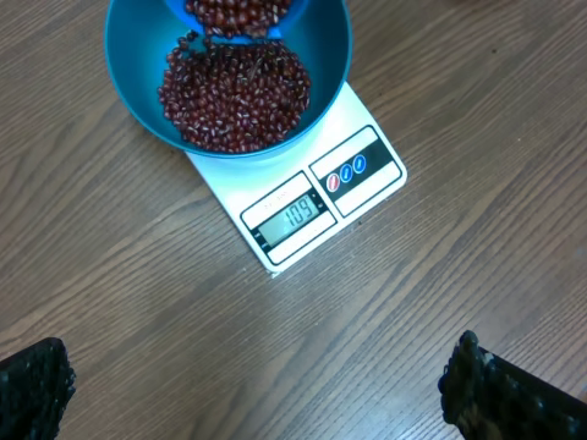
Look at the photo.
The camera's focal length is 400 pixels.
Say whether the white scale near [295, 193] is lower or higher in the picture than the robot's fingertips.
Higher.
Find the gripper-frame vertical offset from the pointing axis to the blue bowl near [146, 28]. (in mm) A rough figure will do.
up by 71
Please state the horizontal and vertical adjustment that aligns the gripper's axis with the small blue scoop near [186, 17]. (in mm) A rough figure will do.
left by 48 and up by 77
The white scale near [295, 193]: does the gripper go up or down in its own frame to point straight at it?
down
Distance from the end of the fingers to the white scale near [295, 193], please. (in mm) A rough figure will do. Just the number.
258
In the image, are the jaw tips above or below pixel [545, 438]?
Above.
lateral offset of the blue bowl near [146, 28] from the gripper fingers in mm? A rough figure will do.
left by 92
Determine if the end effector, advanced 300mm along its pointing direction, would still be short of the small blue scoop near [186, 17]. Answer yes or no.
No.
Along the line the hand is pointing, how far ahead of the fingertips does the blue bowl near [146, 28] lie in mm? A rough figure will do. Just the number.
267
